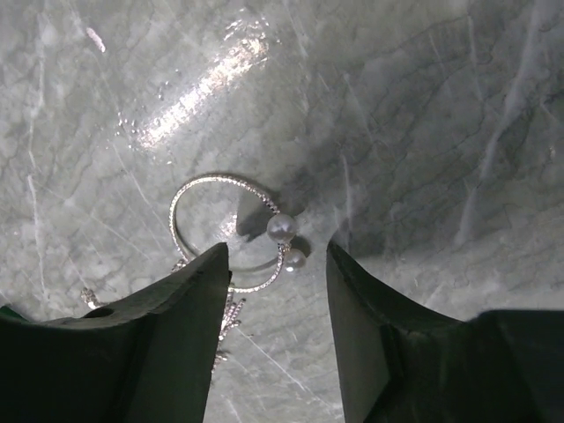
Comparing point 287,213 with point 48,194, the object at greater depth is point 48,194.
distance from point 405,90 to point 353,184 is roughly 0.04 m
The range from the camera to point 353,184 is 0.13 m.
